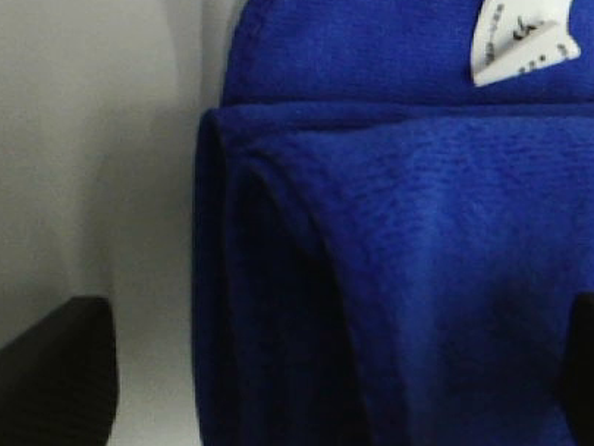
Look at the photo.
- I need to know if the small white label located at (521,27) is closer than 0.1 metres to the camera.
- No.
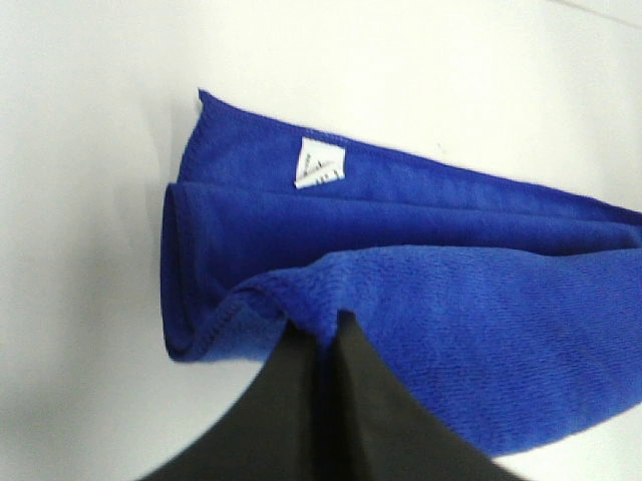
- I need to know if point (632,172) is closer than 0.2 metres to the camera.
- No.
